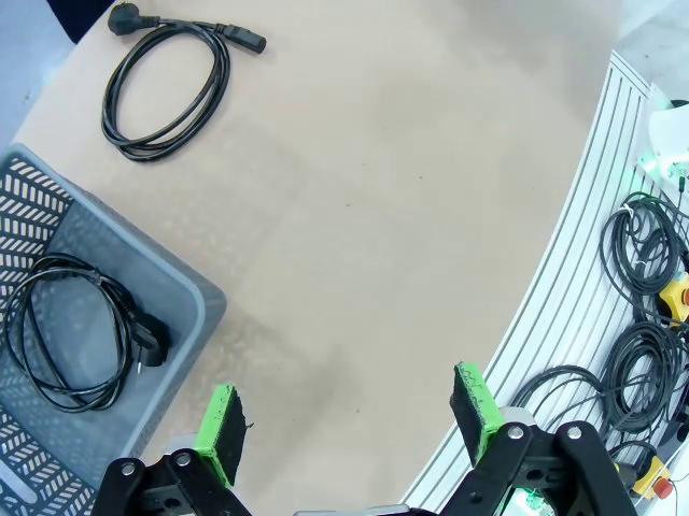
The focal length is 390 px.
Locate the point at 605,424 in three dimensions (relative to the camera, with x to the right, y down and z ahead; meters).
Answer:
(0.458, 0.282, 0.534)

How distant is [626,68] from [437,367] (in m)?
0.747

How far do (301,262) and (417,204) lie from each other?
4.93 inches

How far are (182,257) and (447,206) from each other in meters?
0.263

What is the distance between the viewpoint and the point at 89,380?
1.075 feet

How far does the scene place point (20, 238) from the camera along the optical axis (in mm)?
278

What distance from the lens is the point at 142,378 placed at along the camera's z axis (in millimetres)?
335

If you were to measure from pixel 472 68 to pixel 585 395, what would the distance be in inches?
21.16

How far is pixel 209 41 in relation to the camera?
34.6 cm

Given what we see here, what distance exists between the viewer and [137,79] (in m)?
0.348

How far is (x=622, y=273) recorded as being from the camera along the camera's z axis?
0.559 metres

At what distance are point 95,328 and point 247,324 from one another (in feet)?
0.527

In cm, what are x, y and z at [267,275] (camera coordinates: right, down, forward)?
(-7.1, 1.1, 35.7)

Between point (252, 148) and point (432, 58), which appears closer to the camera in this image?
point (252, 148)

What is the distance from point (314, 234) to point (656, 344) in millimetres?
647

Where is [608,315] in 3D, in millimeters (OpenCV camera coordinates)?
(453, 89, 557)

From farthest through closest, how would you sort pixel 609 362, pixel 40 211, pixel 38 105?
pixel 609 362 → pixel 38 105 → pixel 40 211

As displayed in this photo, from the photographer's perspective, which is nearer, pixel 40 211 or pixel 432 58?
pixel 40 211

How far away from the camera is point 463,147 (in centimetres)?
38.3

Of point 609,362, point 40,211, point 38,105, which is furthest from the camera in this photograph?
point 609,362

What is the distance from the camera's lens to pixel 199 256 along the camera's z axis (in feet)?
1.149

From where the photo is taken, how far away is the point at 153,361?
30.7 centimetres

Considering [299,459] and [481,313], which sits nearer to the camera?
[299,459]
